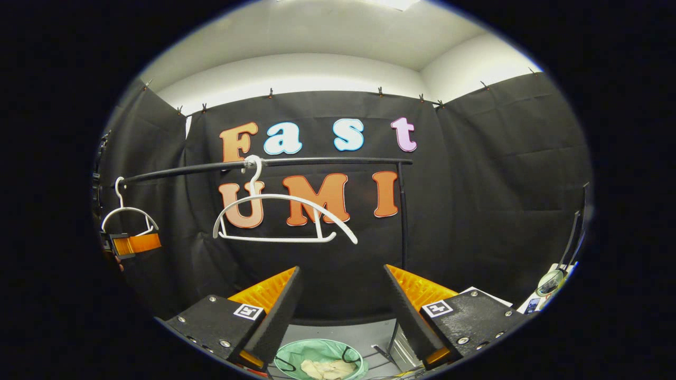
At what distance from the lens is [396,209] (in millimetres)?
975

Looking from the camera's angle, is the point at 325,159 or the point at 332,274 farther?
the point at 332,274

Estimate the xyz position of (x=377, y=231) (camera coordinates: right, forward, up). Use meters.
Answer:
(0.229, 0.965, -0.255)

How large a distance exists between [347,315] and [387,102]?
1.793 m

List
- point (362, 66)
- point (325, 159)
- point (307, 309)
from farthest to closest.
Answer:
point (362, 66) → point (307, 309) → point (325, 159)

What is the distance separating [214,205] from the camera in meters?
0.881

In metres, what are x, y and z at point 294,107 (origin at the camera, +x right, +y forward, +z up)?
(-0.293, 0.945, 0.644)

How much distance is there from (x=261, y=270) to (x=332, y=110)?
1.298 m

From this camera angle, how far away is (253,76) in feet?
3.139

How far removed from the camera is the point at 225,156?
0.876 meters

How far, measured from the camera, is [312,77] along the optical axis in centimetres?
107.0

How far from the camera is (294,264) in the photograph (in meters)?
0.945

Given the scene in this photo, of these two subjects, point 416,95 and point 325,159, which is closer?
point 325,159

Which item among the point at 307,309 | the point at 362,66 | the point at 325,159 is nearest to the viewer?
the point at 325,159

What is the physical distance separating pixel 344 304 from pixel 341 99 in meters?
1.600

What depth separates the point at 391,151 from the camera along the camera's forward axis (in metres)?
0.977

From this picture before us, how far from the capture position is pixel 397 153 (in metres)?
0.984

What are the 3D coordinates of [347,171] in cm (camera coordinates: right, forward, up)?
(5.0, 95.8, 14.3)

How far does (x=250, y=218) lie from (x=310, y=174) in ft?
1.605

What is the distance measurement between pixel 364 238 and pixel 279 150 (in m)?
0.782

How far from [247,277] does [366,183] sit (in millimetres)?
1096

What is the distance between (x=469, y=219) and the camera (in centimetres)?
89.3

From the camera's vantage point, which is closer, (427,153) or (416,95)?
(427,153)
